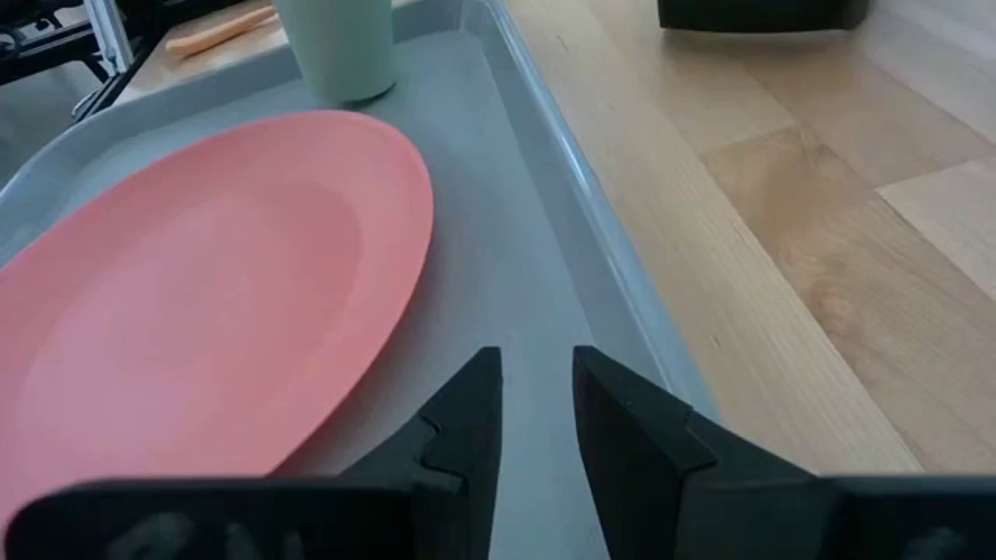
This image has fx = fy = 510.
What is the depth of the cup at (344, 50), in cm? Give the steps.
Physical size ≈ 5.6 cm
Opposite edges: (295, 53), (393, 49)
Apparent size = √((393 − 295)² + (53 − 49)²) = 98 px
Depth = focal length × physical size ÷ apparent size = 510 × 5.6 ÷ 98 = 29.1 cm
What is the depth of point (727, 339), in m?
0.16
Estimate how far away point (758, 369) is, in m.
0.15
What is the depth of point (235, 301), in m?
0.23
